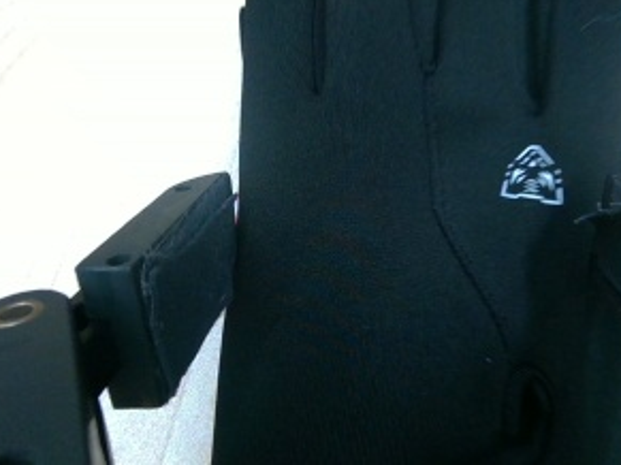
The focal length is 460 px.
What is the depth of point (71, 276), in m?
0.12
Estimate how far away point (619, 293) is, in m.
0.10
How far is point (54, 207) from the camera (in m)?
0.12
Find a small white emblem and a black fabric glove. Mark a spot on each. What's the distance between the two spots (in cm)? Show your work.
Small white emblem: pixel (532, 180), depth: about 11.8 cm
Black fabric glove: pixel (432, 346), depth: about 10.3 cm
Offset in the image plane: about 4.7 cm
Depth offset = 11.8 - 10.3 = 1.5 cm
Distance = sqrt(offset in the image plane^2 + depth offset^2) = sqrt(4.7^2 + 1.5^2) = 4.9 cm
